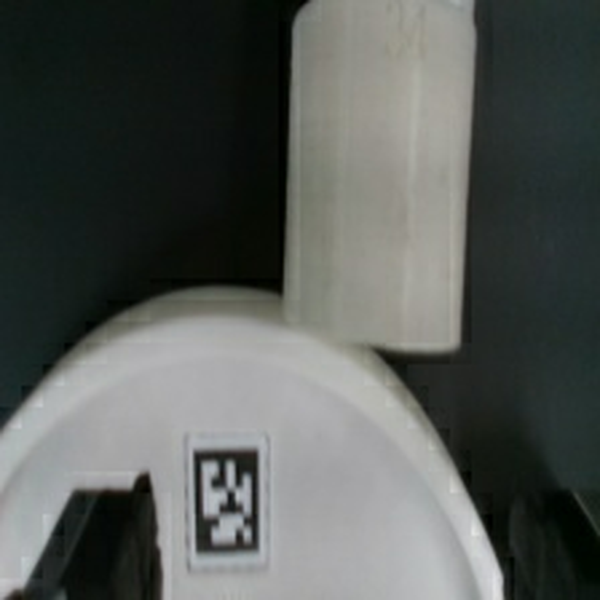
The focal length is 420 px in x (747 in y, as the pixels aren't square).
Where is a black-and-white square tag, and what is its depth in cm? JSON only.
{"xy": [229, 475], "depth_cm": 12.9}
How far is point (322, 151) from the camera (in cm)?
9.0
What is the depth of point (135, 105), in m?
0.12
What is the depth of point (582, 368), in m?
0.14
